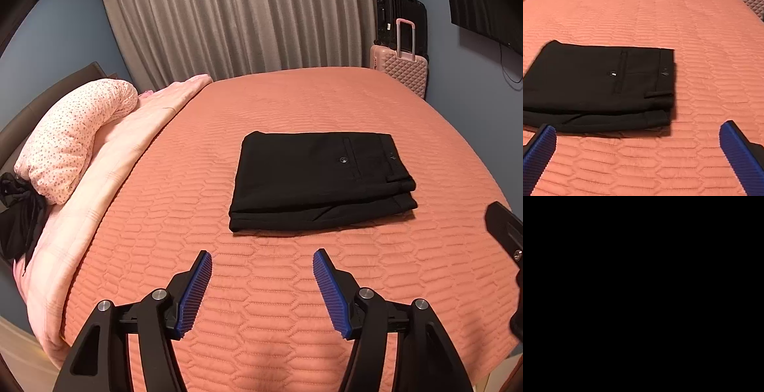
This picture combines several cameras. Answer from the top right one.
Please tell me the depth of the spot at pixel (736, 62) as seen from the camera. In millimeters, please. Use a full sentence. The spot at pixel (736, 62) appears at a camera distance of 535 millimeters.
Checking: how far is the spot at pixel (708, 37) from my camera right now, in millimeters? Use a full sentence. Looking through the camera, the spot at pixel (708, 37) is about 631 millimeters away.
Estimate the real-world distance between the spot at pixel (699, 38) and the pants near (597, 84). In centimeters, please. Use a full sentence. From the spot at pixel (699, 38) to the pants near (597, 84) it is 37.5 centimeters.
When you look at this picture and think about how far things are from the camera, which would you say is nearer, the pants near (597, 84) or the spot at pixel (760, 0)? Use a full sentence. Depth-wise, of the pants near (597, 84) and the spot at pixel (760, 0), the nearer is the pants near (597, 84).
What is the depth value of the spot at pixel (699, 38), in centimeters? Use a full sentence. The spot at pixel (699, 38) is at a depth of 62.3 centimeters.
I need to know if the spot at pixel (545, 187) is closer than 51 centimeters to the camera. yes
